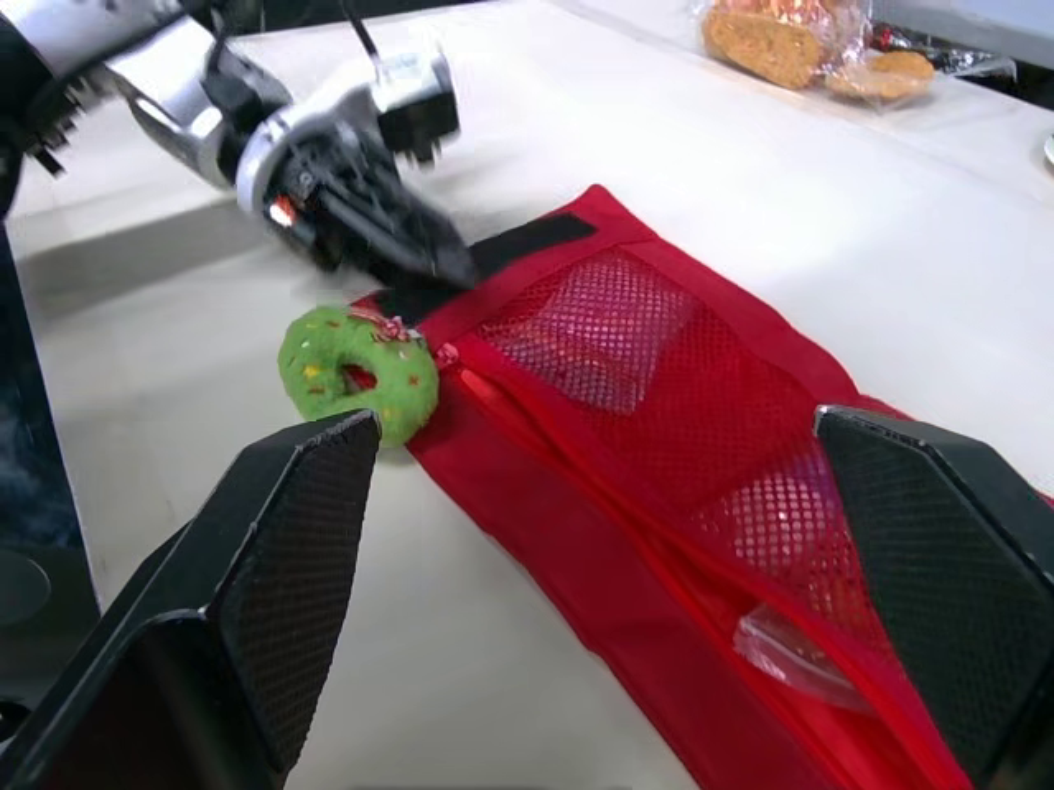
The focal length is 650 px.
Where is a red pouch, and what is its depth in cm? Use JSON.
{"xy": [620, 428], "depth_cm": 26.0}
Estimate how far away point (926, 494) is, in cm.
7.3
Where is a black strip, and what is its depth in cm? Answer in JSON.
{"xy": [412, 297], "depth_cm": 31.1}
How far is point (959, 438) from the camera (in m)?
0.08
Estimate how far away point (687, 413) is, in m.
0.27
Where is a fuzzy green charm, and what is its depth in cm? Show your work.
Pixel: (346, 361)
Endpoints: (281, 345), (437, 400)
Span in pixels = √((437 - 281)² + (400 - 345)²) = 165 px
Real span ≈ 7.1 cm
Depth = focal length × real span / span in pixels = 650 × 7.1 / 165 = 28.0 cm
